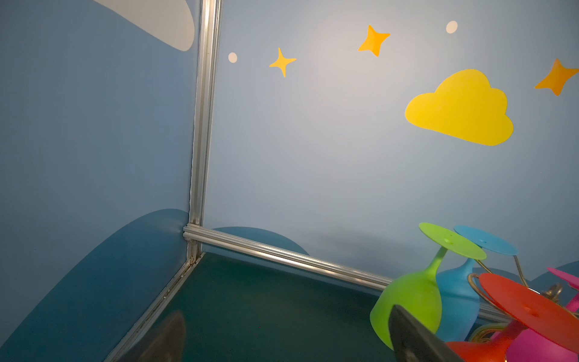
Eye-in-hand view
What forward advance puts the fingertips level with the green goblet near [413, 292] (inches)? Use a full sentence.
Along the gripper's pointing direction, the green goblet near [413, 292] lies ahead of the fingertips by 5.2 in.

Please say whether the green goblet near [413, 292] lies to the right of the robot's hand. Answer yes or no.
yes

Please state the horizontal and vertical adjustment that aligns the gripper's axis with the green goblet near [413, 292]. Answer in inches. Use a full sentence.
In the gripper frame, pointing the fingers straight at the green goblet near [413, 292] calls for a shift of 7.0 in to the right and 5.5 in down.

